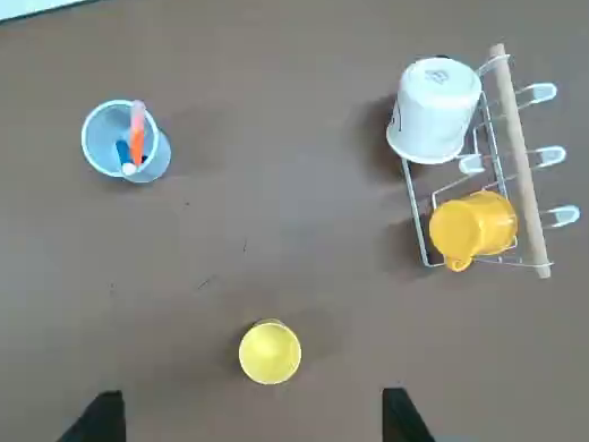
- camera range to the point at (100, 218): 60.4 cm
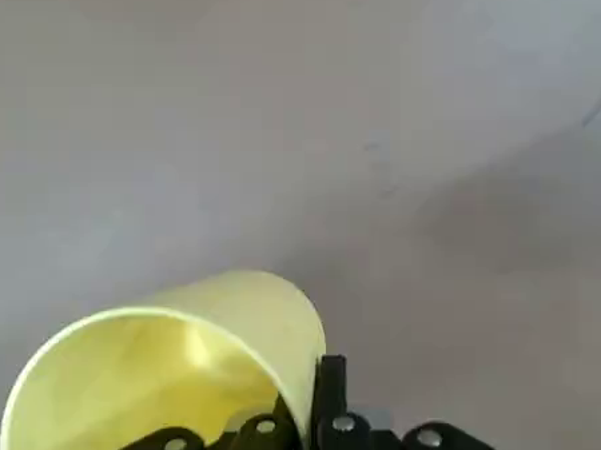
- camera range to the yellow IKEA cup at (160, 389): 18.4 cm
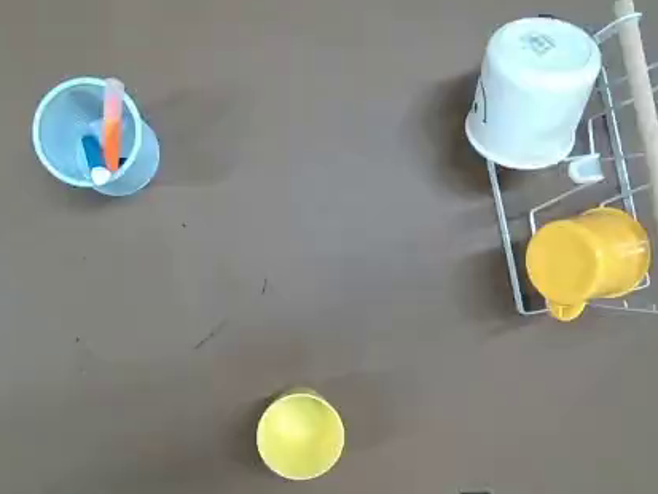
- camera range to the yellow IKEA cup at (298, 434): 59.4 cm
